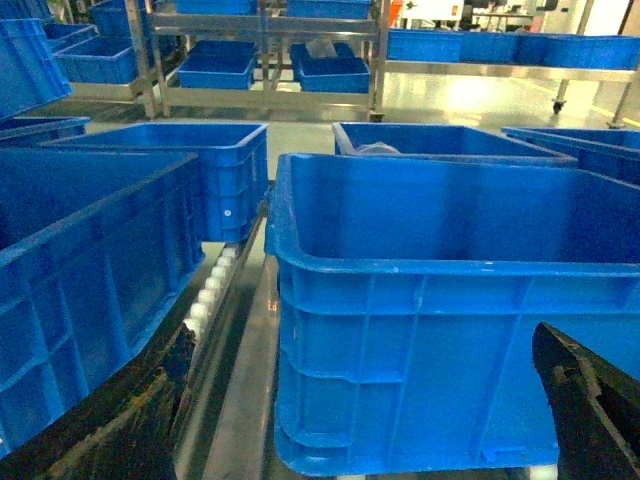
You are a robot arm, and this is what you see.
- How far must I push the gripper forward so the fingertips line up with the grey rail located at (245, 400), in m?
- roughly 0.148 m
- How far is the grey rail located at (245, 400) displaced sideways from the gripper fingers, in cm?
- left: 7.7 cm
